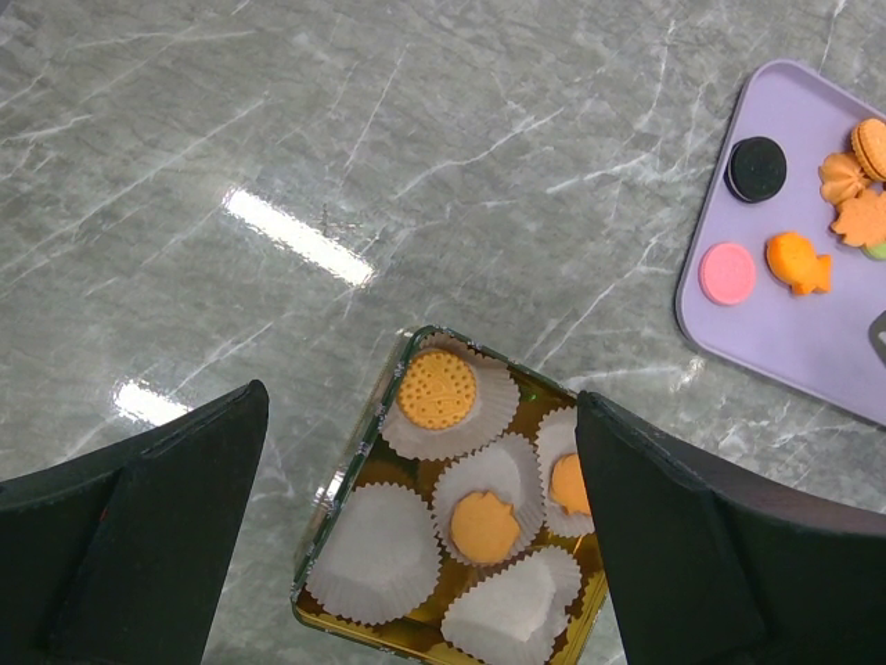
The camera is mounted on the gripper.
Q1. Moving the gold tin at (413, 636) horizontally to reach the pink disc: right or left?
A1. Right.

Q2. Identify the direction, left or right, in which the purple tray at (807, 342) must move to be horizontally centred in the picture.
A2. Left.

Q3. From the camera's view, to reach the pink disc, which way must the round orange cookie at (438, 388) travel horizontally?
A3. Right.

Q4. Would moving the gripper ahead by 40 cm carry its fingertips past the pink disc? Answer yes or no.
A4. Yes.

